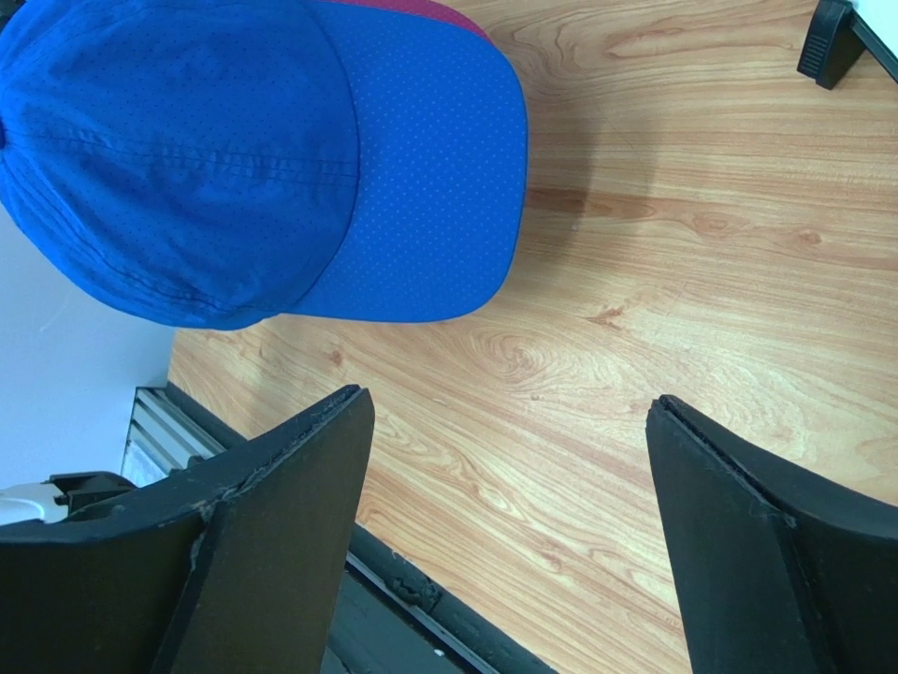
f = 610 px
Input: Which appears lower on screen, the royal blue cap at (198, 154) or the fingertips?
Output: The fingertips are lower in the picture.
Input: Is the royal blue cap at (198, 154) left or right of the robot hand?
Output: Pretty sure it's left.
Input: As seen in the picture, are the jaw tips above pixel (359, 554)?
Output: Yes.
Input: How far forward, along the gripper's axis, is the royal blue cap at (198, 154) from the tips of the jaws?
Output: The royal blue cap at (198, 154): 13.9 centimetres.
